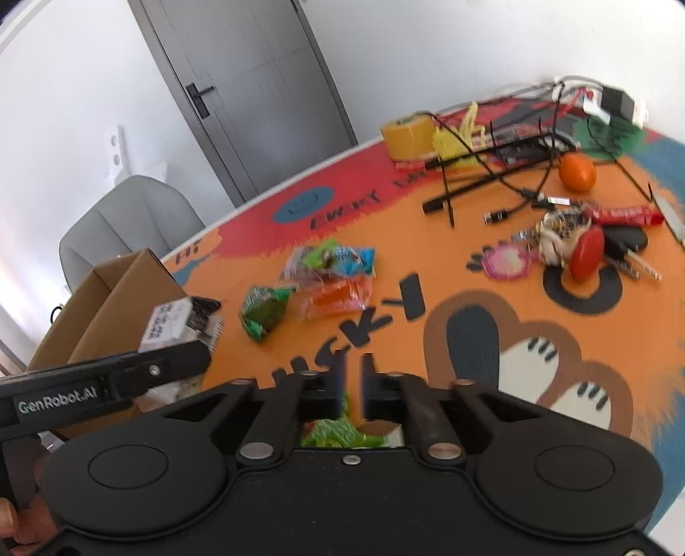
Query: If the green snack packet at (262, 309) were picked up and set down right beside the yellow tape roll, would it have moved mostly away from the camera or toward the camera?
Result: Away from the camera.
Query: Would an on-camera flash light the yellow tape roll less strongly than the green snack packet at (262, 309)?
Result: Yes.
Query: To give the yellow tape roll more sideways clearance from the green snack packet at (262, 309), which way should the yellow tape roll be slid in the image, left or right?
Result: Right.
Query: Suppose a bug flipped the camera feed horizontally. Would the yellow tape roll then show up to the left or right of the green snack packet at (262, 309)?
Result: Left.
